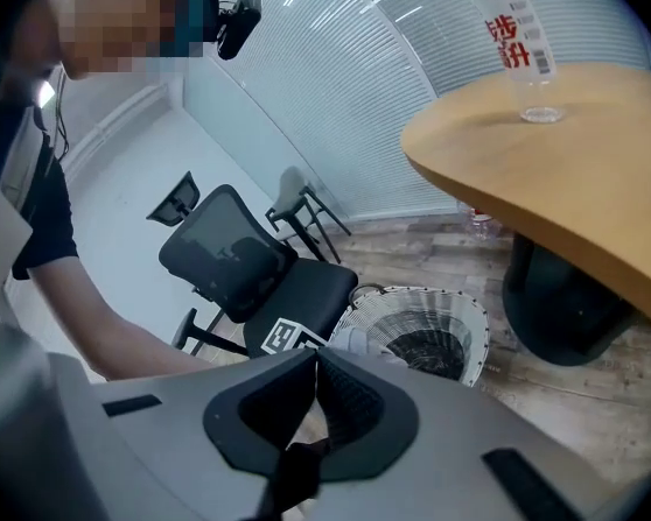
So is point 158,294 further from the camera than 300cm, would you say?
No.

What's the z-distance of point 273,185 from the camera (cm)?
~205cm.

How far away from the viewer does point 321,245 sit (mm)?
~1854mm.

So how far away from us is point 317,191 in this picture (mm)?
~1702mm.

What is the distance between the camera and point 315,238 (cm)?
~200cm.

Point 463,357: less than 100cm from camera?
Yes.

